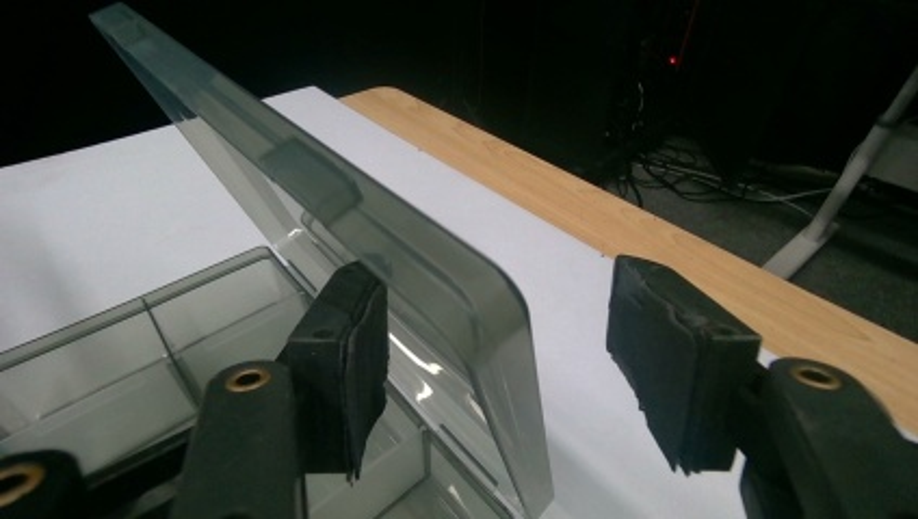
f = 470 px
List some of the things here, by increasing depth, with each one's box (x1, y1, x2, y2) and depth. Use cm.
white paper sheet: [0, 89, 743, 519]; 33.3 cm
white metal stand: [764, 67, 918, 279]; 135.5 cm

